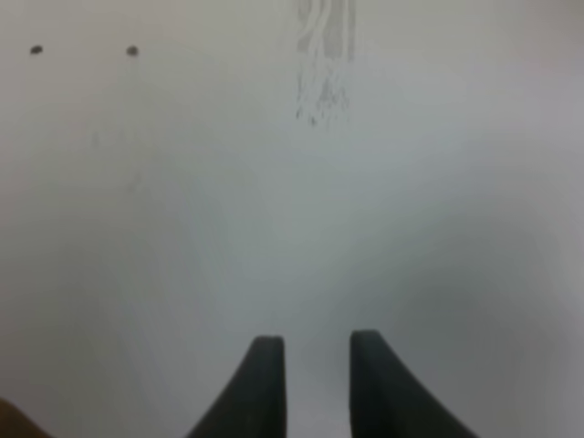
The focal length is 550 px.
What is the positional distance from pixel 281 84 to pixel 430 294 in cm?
17.3

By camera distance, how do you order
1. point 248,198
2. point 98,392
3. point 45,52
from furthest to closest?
point 45,52, point 248,198, point 98,392

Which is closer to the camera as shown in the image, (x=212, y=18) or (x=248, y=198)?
(x=248, y=198)

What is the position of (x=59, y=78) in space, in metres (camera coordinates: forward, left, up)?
(0.380, 0.158, 0.099)

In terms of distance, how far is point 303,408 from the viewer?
0.960 feet

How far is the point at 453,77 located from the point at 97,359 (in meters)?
0.29

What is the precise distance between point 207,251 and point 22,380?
4.72 inches

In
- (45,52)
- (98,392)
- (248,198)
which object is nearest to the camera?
(98,392)

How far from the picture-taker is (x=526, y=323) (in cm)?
31.2

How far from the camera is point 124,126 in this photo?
36.5cm

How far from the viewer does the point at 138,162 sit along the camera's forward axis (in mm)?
354

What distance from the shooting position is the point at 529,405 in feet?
0.96

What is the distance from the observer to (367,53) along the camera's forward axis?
1.277ft

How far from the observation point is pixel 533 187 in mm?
347

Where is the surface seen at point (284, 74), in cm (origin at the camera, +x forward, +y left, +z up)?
(38.2, 0.5, 10.2)

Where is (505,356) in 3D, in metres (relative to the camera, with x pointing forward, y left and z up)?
(0.304, -0.118, -0.073)

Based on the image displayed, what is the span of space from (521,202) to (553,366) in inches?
3.93

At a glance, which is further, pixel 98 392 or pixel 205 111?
pixel 205 111

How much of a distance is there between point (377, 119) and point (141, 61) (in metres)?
0.17

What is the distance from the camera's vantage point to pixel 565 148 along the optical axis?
0.36 meters

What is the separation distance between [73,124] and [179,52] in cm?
8.8

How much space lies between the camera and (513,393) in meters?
0.30

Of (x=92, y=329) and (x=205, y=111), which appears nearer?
(x=92, y=329)
